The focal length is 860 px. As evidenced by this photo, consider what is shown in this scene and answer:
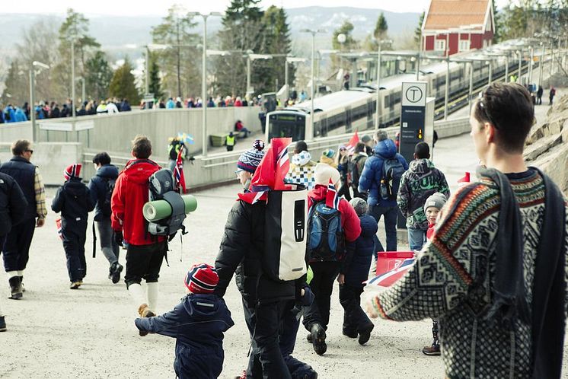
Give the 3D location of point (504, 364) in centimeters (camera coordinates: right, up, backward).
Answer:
(80, -64, -313)

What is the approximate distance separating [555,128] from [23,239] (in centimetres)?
1638

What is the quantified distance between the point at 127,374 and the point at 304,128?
103ft

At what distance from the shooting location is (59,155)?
2227 centimetres

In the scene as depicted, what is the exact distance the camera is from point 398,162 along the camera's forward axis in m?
12.3

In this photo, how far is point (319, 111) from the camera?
39594 mm

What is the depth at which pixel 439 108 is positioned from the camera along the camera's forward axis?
5472 cm

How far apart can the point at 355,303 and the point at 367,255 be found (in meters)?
0.48

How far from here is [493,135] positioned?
10.6ft

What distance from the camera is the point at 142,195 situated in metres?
8.59

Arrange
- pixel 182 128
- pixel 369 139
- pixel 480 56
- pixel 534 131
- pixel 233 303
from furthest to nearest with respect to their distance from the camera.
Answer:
pixel 480 56, pixel 182 128, pixel 534 131, pixel 369 139, pixel 233 303

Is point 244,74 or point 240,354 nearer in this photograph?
point 240,354

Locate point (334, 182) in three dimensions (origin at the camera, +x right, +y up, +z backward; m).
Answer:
(0.48, 0.07, -8.17)

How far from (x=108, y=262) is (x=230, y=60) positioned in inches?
2642

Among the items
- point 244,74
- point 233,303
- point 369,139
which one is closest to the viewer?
point 233,303

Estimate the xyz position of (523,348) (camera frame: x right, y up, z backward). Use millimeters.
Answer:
(874, -579, -3139)

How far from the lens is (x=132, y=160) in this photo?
8.64 meters

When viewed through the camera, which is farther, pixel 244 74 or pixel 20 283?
pixel 244 74

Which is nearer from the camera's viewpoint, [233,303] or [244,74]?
[233,303]

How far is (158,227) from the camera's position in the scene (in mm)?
8445

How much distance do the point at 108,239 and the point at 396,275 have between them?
707 centimetres

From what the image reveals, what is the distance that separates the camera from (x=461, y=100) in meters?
58.0

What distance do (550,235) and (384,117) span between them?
1663 inches
